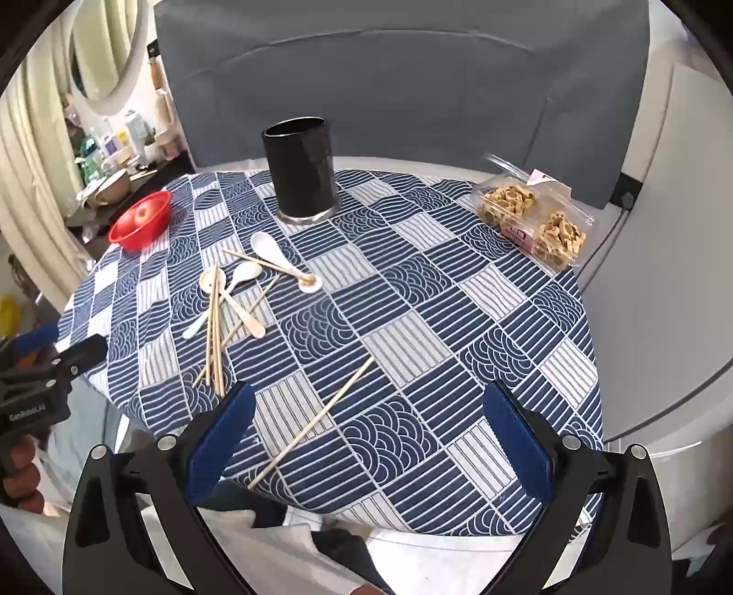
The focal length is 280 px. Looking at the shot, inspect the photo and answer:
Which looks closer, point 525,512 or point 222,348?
point 525,512

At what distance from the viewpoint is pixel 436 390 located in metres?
0.276

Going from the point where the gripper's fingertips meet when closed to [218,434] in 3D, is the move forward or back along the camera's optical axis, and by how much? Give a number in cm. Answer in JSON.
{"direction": "back", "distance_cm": 5.2}

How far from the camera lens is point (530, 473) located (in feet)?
0.216

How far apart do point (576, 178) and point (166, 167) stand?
1.092 m

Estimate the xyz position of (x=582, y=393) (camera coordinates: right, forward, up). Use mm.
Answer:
(261, 252, -107)

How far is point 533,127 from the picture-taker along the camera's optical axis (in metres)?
0.413

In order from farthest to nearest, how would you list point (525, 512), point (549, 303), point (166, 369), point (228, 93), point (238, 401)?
point (228, 93) → point (549, 303) → point (166, 369) → point (525, 512) → point (238, 401)

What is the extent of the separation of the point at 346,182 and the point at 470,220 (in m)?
0.262

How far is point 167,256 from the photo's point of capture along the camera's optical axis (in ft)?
1.451

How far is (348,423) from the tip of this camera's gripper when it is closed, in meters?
0.154

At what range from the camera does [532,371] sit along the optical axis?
27.9cm

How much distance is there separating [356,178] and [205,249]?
1.082ft

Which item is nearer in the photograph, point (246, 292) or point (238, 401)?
point (238, 401)

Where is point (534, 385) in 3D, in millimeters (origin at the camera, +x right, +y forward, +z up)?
(190, 268, -91)

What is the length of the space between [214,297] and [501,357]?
1.244ft

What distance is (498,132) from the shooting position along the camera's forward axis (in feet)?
1.492

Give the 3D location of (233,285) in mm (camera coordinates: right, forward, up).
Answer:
(-187, 370, 27)

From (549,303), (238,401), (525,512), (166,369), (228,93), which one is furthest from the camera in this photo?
(228,93)

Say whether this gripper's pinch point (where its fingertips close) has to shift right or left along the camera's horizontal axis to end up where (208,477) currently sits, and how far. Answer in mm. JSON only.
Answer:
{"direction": "left", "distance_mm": 49}

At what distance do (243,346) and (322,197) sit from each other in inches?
10.49

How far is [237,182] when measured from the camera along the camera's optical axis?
23.17 inches

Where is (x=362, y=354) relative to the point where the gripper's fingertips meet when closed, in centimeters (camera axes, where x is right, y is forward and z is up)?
(-0.5, 17.7, -1.8)

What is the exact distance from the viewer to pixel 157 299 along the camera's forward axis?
14.49 inches

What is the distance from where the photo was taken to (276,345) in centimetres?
31.8

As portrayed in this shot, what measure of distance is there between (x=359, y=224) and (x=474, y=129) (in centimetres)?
33.0

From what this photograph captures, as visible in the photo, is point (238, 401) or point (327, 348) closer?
point (238, 401)
